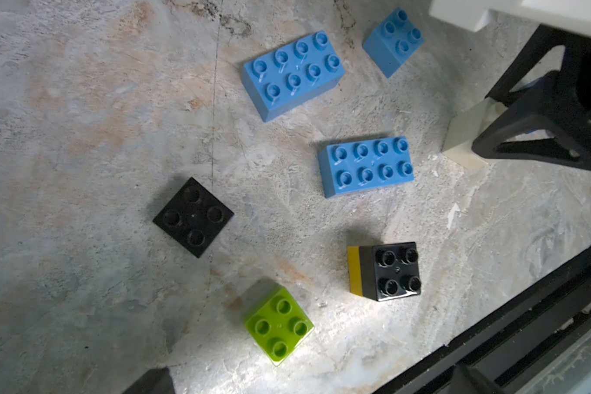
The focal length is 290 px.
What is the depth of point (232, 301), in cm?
18.6
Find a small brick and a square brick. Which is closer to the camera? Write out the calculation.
Small brick: pixel (279, 326), depth ≈ 17.4 cm
Square brick: pixel (392, 42), depth ≈ 22.0 cm
Compare the depths: 17.4 < 22.0
Answer: small brick
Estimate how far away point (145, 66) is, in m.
0.185
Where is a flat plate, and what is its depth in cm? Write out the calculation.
Position in the image: (194, 217)
Edges: (171, 198), (216, 237)
Size in the image = √((216 − 171)² + (237 − 198)²) = 60 px
Physical size ≈ 3.2 cm
Depth = focal length × physical size / size in the image = 290 × 3.2 / 60 = 15.5 cm
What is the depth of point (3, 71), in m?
0.163
